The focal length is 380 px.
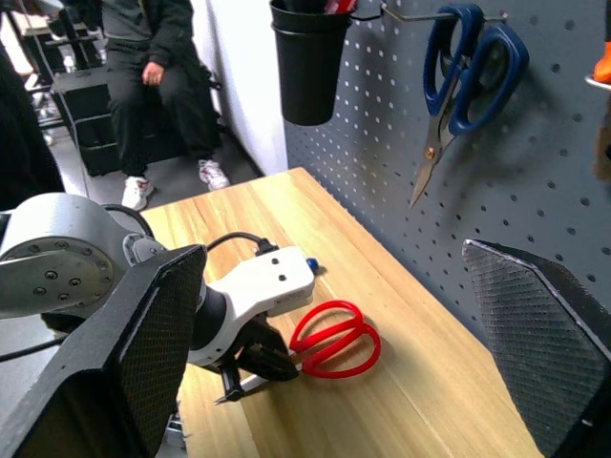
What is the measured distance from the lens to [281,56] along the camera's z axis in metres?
0.392

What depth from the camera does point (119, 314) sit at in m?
0.066

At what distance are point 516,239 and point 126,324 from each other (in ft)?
1.076

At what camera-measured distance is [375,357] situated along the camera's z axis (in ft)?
1.188

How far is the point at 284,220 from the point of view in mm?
576

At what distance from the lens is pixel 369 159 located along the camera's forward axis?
1.647ft

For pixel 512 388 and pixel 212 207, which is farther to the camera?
pixel 212 207

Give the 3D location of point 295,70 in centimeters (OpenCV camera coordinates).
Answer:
(-0.6, -16.2, 38.6)

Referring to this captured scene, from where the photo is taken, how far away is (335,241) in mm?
521

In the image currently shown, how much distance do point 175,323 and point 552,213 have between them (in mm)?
285

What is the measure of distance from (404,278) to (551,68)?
27.0 cm

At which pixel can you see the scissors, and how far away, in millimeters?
(326, 354), 371 millimeters

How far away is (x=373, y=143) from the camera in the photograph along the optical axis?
1.568 feet

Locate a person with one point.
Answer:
(154,68)

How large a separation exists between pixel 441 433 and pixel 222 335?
19.9 cm

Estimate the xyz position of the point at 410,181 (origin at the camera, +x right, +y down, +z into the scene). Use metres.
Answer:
(0.126, -0.053, 0.433)

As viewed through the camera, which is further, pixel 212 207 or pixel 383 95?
pixel 212 207

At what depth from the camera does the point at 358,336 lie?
1.261 ft

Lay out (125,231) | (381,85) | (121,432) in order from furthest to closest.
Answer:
1. (381,85)
2. (125,231)
3. (121,432)
